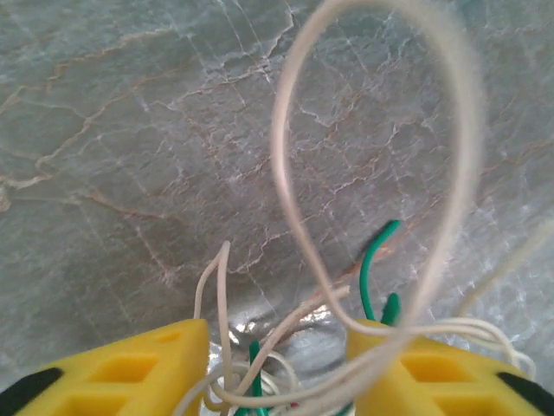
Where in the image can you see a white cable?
(284, 173)

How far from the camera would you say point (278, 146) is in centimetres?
12.1

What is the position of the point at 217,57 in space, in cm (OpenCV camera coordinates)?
(-1.8, -5.0, 11.2)

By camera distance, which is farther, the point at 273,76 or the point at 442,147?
the point at 442,147

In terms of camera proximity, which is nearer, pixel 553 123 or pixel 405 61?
pixel 405 61

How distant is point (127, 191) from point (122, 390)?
0.062 m

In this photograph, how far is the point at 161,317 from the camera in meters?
0.113

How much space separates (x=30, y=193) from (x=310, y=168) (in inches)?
3.51

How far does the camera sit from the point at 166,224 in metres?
0.111

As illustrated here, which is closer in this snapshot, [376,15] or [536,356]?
[376,15]

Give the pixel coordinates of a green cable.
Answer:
(365,262)

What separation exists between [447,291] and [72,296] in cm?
15.1

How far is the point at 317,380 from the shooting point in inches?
5.33

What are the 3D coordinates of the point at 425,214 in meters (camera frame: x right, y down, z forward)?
(0.066, 0.002, 0.147)

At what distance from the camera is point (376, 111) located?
13.4 centimetres

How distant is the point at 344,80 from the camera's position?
128 mm

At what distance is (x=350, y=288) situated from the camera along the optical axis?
0.450 ft

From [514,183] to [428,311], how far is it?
0.076 meters

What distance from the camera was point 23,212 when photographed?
9.7cm
